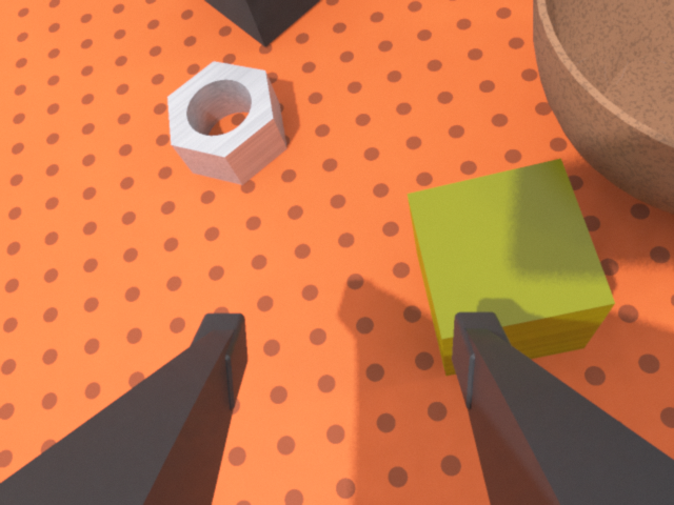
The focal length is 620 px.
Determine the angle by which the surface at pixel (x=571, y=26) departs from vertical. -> 28 deg.
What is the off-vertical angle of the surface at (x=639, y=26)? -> 43 deg.
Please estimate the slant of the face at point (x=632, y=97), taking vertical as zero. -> 90 deg.
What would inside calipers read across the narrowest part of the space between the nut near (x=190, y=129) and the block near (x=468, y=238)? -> 2.2 inches.
